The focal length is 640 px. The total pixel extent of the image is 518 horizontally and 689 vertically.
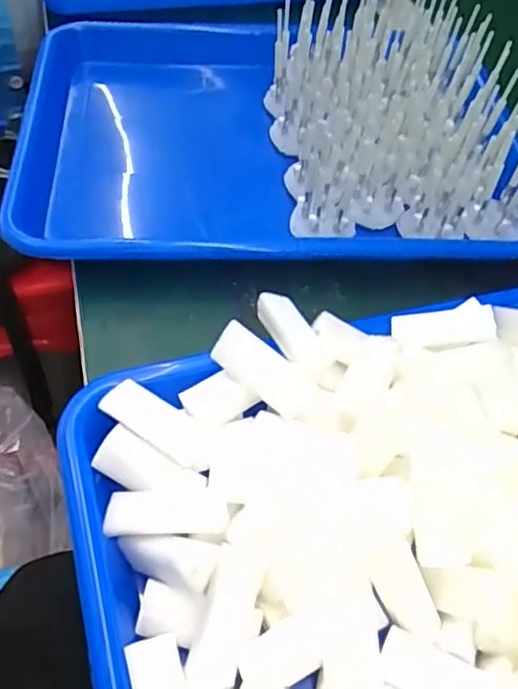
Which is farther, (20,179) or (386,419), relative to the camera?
(20,179)

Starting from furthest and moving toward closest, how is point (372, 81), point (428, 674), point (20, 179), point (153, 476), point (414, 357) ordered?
point (372, 81) > point (20, 179) > point (414, 357) > point (153, 476) > point (428, 674)

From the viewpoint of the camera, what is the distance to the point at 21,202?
363mm

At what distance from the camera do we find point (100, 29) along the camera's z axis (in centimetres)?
47.5

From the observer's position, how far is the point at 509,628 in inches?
9.34

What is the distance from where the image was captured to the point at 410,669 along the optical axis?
0.767 feet

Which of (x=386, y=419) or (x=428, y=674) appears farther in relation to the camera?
(x=386, y=419)

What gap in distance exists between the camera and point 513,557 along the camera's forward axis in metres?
0.24

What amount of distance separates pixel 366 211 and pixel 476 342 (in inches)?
5.49

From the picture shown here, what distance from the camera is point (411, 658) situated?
235mm

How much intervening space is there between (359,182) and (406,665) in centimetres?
27.0

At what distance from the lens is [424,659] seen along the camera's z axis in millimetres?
234

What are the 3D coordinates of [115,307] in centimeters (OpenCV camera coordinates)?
(-8.2, -2.1, 36.0)

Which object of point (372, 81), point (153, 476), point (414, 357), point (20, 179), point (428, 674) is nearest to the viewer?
point (428, 674)

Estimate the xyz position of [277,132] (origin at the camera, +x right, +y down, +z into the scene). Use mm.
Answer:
(12, -147, 436)

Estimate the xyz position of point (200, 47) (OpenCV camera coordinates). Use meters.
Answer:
(-0.046, -0.236, 0.495)

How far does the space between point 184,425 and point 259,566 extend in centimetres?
6.7

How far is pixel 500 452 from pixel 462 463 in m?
0.01

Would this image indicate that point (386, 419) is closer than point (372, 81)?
Yes

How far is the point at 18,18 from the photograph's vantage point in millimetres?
853

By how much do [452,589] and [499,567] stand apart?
20 millimetres

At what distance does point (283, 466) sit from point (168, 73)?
1.200 feet

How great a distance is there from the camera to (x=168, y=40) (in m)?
0.48
